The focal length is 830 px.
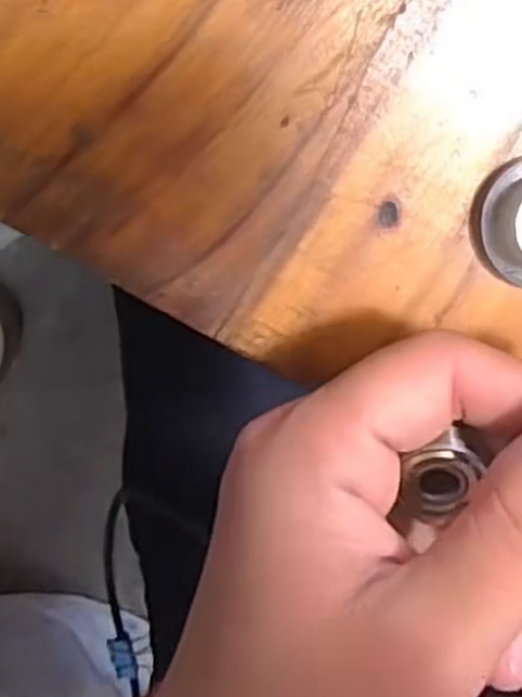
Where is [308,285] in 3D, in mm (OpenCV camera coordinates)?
(12, -15, 203)

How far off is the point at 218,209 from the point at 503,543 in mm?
99

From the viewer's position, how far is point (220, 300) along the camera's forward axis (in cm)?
20.5

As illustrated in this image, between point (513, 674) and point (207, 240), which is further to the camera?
point (207, 240)

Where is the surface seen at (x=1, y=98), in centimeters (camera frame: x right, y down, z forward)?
(-5.9, -5.7, 18.9)

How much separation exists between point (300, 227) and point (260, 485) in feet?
0.22

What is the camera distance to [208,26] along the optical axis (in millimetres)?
185

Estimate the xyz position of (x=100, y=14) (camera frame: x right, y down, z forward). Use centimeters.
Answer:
(-3.7, -7.6, 18.4)

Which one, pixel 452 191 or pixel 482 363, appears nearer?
pixel 482 363

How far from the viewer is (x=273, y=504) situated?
16.1 centimetres

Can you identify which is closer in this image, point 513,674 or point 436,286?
point 513,674

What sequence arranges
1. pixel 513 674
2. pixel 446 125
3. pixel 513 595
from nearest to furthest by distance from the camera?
pixel 513 595, pixel 513 674, pixel 446 125

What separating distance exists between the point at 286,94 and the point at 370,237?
4.0cm

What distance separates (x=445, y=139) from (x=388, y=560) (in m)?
0.10

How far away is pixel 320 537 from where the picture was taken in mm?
158

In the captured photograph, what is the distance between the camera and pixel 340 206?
0.648 ft

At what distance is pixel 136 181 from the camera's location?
0.20m

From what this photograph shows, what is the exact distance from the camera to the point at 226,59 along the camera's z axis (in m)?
0.19

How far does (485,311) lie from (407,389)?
0.182 feet

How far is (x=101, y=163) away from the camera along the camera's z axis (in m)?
0.19

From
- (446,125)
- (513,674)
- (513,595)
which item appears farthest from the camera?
(446,125)

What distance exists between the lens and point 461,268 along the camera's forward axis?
201 millimetres

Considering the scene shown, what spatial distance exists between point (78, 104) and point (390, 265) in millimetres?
83
